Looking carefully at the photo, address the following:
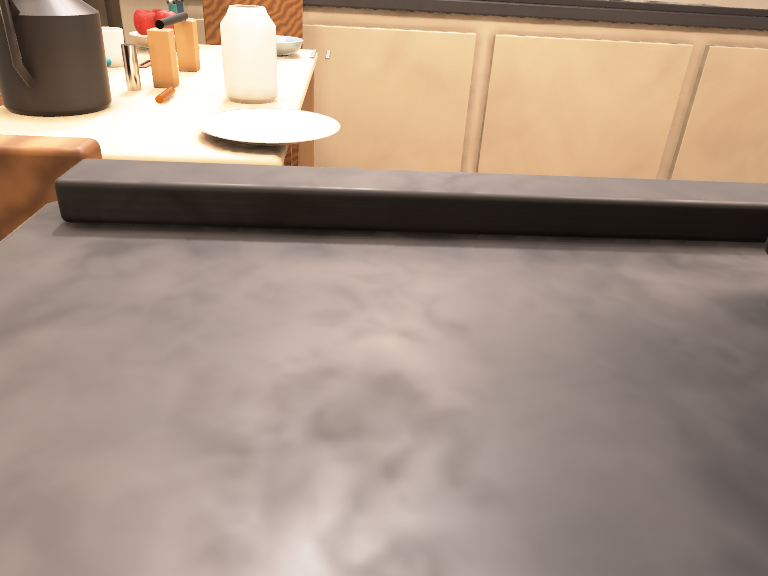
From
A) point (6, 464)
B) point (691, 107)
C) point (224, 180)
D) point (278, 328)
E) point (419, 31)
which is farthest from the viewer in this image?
point (691, 107)

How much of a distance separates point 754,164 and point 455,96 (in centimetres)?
166.5

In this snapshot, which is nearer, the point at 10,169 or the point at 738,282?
the point at 738,282

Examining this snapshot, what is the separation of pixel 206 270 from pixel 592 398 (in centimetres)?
21.5

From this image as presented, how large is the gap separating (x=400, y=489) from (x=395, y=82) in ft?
9.474

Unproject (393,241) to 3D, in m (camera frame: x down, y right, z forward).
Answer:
(-0.030, 0.006, 0.388)

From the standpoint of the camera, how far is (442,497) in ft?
0.669

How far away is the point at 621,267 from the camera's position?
0.371m

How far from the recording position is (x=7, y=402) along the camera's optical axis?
0.234 metres

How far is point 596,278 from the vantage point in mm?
356

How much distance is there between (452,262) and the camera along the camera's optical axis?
1.197 feet

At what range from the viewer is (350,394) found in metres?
0.249

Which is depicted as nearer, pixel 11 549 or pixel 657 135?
pixel 11 549

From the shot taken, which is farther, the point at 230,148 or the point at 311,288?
the point at 230,148

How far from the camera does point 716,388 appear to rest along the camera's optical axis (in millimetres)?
266

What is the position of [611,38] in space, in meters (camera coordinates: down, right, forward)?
(-1.202, 1.096, 2.879)

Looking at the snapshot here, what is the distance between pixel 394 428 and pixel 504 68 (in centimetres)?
293.3

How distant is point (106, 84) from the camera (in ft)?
4.003

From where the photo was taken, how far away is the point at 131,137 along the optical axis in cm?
106.2

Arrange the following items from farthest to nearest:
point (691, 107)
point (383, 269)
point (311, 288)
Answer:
point (691, 107) → point (383, 269) → point (311, 288)

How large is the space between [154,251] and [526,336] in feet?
0.725

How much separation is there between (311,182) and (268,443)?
21.0cm

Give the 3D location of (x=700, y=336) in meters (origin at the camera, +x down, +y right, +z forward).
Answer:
(0.025, 0.161, 0.305)
